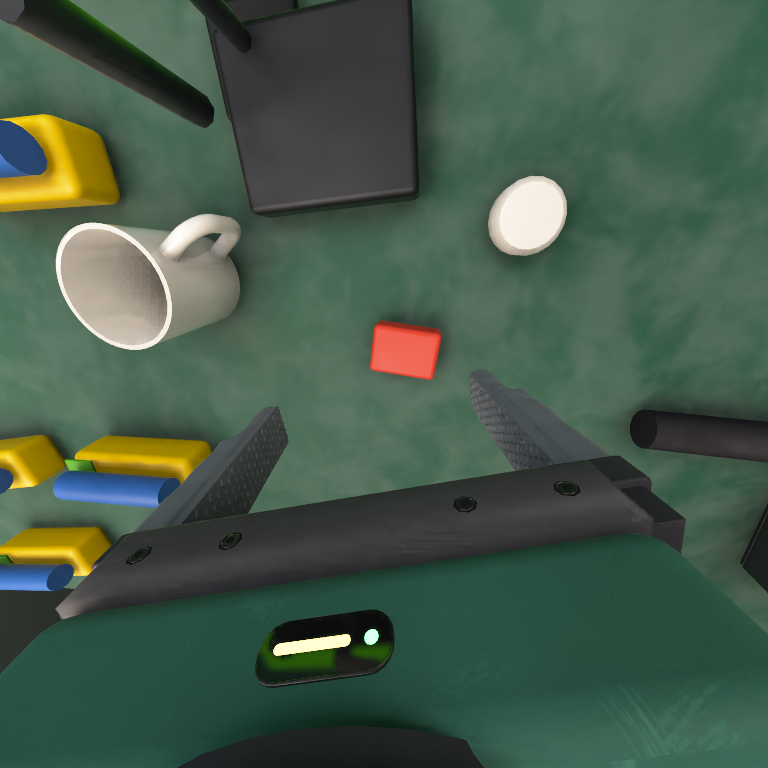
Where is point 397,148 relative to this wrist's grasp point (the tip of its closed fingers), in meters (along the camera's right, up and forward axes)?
(0.013, 0.161, 0.012)

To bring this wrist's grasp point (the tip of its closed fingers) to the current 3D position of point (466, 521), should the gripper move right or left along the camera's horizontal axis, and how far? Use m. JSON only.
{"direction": "right", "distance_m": 0.021}

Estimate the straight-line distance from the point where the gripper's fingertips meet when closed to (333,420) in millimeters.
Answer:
137

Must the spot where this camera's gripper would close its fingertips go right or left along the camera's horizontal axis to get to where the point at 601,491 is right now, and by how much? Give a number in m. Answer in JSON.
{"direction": "right", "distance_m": 0.047}

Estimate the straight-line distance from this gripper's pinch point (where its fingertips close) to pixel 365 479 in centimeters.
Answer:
17.5

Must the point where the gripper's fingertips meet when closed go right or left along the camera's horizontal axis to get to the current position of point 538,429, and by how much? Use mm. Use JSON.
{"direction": "right", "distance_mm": 57}

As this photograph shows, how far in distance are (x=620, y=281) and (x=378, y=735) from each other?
0.290 metres

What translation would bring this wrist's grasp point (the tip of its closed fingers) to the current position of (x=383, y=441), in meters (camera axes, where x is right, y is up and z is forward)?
(0.004, -0.043, 0.129)

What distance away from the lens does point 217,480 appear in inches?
4.56

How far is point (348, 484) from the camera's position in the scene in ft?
1.121

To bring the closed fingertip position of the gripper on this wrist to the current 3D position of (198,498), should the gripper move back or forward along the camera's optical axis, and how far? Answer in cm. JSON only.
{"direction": "back", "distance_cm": 7.9}

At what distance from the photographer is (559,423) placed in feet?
0.356

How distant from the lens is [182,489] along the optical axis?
0.113 meters

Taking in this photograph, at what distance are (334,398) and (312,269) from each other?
117mm

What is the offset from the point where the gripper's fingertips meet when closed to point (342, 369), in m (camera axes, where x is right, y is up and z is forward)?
(-0.033, 0.027, 0.105)

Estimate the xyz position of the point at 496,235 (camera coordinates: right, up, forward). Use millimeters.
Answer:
(78, 103, 218)

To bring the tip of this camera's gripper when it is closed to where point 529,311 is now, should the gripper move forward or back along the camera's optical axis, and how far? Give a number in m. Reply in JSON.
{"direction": "forward", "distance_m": 0.065}

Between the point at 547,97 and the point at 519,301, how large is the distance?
126 mm

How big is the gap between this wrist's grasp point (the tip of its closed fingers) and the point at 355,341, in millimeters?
108

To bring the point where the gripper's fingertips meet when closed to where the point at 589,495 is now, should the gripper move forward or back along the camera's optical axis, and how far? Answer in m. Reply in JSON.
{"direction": "back", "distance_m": 0.124}
